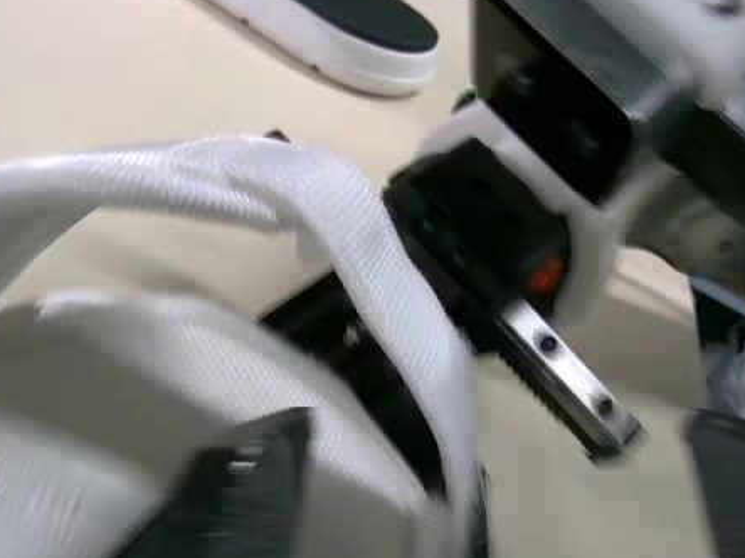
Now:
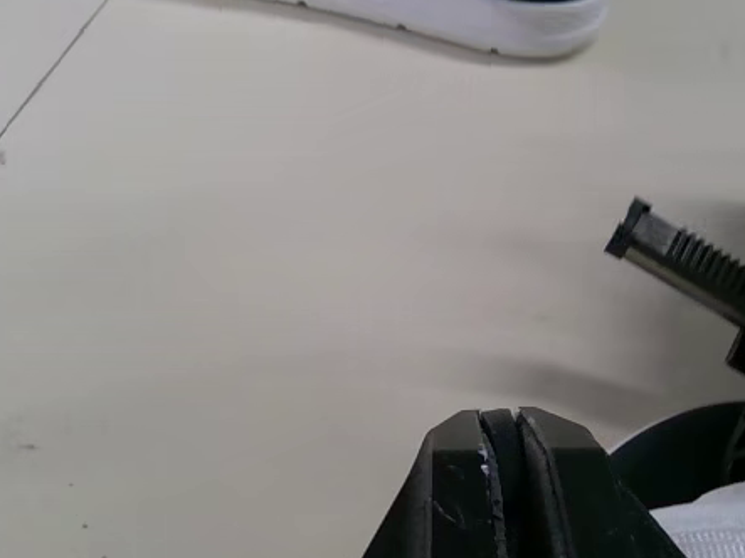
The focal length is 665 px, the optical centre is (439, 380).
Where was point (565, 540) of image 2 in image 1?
on the gripper
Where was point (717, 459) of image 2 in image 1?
hidden
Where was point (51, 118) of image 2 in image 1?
out of view
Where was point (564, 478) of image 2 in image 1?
on the gripper
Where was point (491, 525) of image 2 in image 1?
on the gripper
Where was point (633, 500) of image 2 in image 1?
on the gripper
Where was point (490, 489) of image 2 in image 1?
on the gripper
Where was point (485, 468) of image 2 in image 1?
on the gripper
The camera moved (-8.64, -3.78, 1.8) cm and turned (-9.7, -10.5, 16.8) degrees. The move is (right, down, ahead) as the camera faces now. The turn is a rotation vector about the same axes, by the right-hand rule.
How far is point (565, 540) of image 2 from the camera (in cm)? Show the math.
Match in image 1: it moves with the camera, so can't triangulate
Depth: about 6.6 cm
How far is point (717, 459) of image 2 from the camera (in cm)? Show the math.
Match in image 1: hidden, so can't triangulate
Depth: about 13.9 cm
